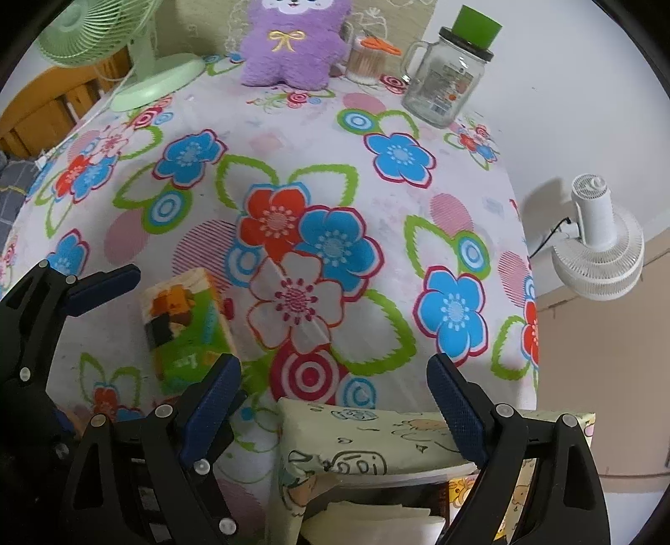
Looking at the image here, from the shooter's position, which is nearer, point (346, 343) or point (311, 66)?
point (346, 343)

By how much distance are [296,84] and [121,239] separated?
0.893 ft

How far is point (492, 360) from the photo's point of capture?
191mm

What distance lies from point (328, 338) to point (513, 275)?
8.19 inches

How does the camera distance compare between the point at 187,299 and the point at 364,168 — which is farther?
the point at 364,168

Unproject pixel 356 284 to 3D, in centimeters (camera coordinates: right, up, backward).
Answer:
(1.7, 0.2, -19.0)

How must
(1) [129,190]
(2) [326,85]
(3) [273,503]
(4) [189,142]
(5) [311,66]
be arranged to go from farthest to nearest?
(2) [326,85] > (5) [311,66] > (4) [189,142] > (1) [129,190] > (3) [273,503]

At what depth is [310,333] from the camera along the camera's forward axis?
0.173 meters

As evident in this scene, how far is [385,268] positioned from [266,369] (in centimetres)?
11.5

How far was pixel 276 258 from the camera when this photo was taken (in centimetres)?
18.6

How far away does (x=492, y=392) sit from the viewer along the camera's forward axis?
0.597 feet

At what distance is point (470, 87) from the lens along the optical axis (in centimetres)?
21.6

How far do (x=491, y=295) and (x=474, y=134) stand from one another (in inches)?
10.67

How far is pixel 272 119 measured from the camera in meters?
0.234

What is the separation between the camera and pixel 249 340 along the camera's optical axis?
0.165 metres

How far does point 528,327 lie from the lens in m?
0.211

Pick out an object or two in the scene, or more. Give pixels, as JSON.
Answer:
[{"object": "pale tissue pack", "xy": [373, 528]}]

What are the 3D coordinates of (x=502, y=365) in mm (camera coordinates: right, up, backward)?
(156, -71, -192)
